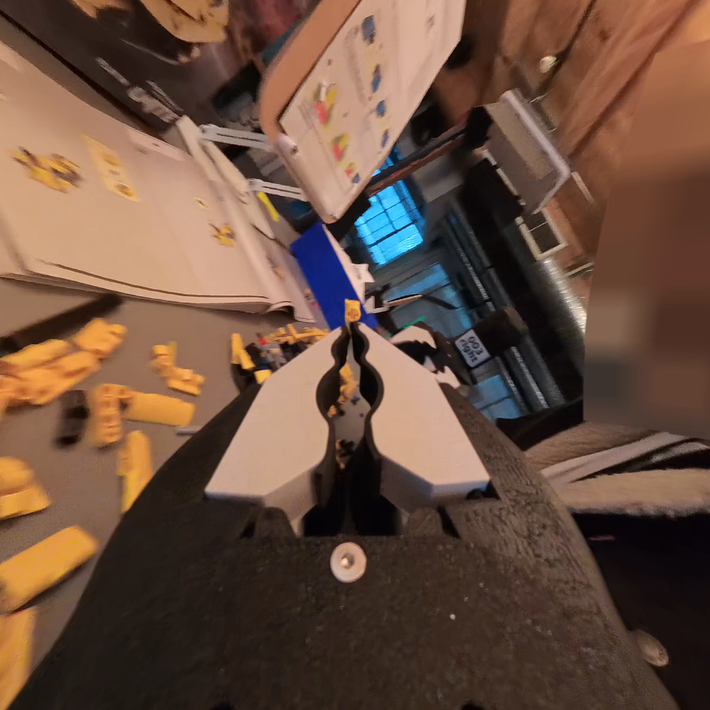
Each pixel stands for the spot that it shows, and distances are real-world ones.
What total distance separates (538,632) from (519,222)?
413.9 cm

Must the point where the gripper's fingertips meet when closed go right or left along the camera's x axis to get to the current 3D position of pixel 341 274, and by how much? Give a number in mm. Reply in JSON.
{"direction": "left", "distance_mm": 34}

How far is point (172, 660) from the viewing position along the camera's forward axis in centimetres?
4.0

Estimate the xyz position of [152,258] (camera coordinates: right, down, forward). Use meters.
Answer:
(-0.162, -0.077, 0.238)

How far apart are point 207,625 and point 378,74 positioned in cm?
65.1

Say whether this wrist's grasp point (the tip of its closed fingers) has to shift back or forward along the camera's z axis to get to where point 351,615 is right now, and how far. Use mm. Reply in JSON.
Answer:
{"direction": "back", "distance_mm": 109}

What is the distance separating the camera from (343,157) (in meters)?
0.54

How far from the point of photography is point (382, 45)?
44.3 centimetres

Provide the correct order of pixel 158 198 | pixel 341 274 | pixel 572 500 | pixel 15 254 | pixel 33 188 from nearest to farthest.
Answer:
pixel 15 254 → pixel 33 188 → pixel 572 500 → pixel 158 198 → pixel 341 274

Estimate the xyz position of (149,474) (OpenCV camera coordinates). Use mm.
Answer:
(-105, 61, 153)

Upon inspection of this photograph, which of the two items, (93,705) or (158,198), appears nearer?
(93,705)

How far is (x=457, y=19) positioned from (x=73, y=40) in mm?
655

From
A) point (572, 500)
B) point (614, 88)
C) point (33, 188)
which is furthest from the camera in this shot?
point (614, 88)

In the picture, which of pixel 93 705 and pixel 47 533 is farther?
pixel 47 533

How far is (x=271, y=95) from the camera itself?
14.32 inches

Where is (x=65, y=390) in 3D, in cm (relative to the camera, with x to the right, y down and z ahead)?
(-13.5, 1.7, 13.9)

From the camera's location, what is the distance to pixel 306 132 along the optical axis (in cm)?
43.6

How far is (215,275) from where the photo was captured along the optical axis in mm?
299

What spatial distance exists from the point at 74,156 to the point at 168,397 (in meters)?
0.19

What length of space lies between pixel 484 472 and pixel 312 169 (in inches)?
21.75

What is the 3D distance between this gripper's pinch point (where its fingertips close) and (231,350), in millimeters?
182

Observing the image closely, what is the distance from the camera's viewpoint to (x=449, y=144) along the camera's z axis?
420.1cm

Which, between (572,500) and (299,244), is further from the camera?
(299,244)

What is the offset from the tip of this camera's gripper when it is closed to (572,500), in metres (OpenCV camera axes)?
(0.155, 0.118, 0.059)

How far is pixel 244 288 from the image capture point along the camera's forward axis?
1.076 ft

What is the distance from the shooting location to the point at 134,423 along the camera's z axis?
6.50 inches

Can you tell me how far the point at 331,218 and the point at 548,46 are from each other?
13.737 feet
